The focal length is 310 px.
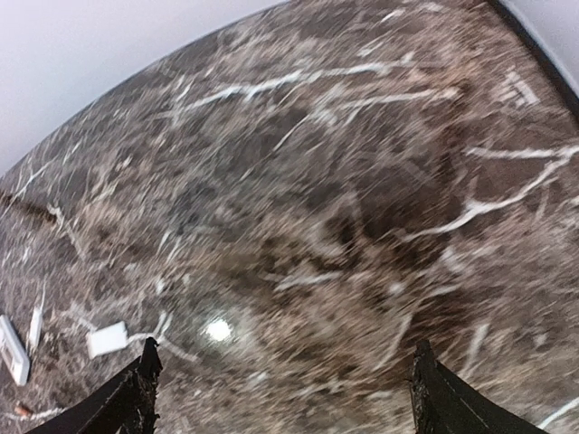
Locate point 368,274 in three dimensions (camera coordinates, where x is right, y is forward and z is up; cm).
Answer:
(5.9, 20.2, -3.8)

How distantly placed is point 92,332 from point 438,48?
0.45m

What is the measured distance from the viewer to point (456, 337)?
167 mm

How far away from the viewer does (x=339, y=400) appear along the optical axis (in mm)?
181

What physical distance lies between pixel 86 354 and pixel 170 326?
13.3 centimetres

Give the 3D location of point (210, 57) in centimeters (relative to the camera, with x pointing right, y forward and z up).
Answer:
(-8.7, 34.3, 19.9)

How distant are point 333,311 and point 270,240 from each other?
72 millimetres

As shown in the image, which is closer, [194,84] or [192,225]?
[192,225]

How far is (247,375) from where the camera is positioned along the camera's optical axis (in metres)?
0.21

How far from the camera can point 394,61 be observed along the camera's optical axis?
0.814 ft

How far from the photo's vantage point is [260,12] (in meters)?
0.36

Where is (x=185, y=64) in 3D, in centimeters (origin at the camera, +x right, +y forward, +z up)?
(-12.5, 35.9, 20.0)

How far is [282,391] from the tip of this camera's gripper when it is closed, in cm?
12.4

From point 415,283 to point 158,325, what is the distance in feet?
0.69

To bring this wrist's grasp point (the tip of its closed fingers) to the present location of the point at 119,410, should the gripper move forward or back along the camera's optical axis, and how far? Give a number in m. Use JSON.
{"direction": "back", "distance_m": 0.026}

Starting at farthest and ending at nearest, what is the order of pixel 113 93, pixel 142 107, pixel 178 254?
pixel 113 93 > pixel 142 107 > pixel 178 254

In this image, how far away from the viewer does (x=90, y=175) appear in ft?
1.18

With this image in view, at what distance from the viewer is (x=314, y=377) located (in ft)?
0.63

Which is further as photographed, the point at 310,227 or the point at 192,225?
the point at 192,225

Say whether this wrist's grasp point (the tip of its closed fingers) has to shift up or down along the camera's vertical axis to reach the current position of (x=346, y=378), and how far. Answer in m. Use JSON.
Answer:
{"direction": "down", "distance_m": 0.055}

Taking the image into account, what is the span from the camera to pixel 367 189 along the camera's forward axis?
22.1 centimetres

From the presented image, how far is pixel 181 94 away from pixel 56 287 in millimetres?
293

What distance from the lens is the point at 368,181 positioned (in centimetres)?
22.3

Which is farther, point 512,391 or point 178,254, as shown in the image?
point 178,254

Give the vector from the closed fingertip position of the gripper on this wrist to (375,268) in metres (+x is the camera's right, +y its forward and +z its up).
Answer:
(0.064, 0.108, 0.018)

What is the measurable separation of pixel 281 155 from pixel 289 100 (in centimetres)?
5.8

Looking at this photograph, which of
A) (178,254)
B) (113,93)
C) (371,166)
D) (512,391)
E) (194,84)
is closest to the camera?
(512,391)
